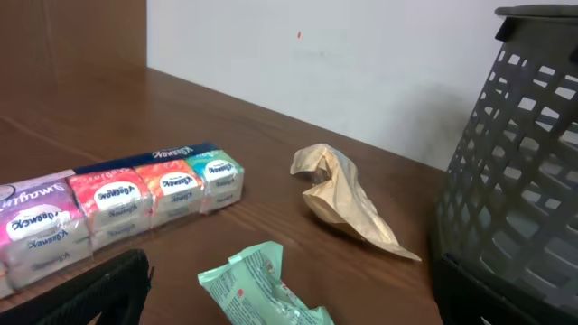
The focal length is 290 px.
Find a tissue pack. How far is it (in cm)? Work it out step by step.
Pixel: (172, 180)
Edges: (165, 162), (180, 215)
Apparent span = √((180 - 165)² + (215 - 162)²) = 55 px
True span ≈ 5.8 cm
Depth = focal length · true span / apparent span = 290 · 5.8 / 55 = 30.6 cm
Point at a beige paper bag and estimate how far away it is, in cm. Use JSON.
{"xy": [338, 201], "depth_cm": 34.2}
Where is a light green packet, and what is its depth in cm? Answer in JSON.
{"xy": [244, 284], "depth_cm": 23.6}
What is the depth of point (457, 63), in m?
0.506
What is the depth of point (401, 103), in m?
0.565
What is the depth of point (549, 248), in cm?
20.4
